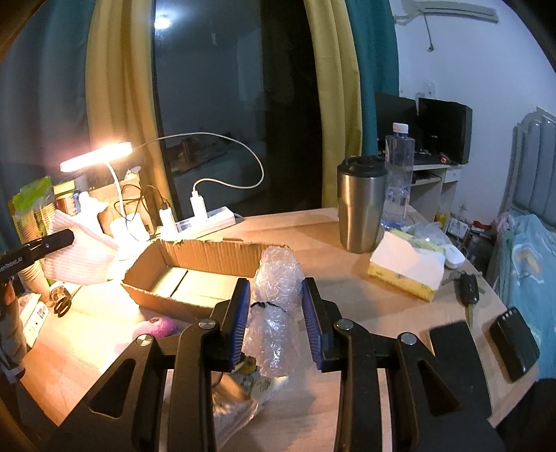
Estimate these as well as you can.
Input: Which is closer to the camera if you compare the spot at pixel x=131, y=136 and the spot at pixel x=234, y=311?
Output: The spot at pixel x=234, y=311 is the nearer one.
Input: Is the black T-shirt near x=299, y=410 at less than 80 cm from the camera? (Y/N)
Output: No black T-shirt in view, so I can't say.
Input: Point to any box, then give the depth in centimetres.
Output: x=209, y=257, 35.7 cm
